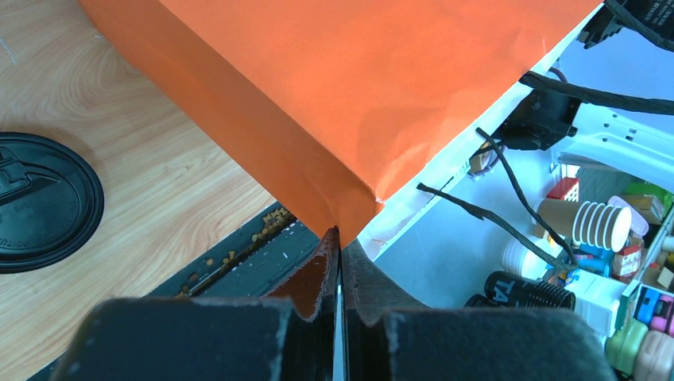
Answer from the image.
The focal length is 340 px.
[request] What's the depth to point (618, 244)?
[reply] approx. 67.3 cm
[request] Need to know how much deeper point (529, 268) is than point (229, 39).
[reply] approx. 57.8 cm
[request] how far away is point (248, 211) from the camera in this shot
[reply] approx. 35.8 cm
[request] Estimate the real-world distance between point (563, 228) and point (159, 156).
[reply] approx. 76.2 cm
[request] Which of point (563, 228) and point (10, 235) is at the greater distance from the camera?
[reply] point (563, 228)
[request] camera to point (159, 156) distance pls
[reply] approx. 29.7 cm
